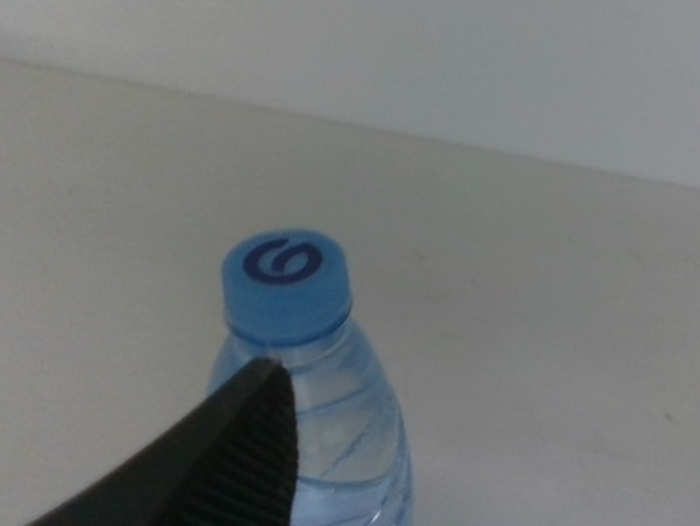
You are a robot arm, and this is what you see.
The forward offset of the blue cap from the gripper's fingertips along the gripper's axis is 9.3 centimetres.
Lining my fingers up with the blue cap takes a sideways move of 5.2 centimetres left.
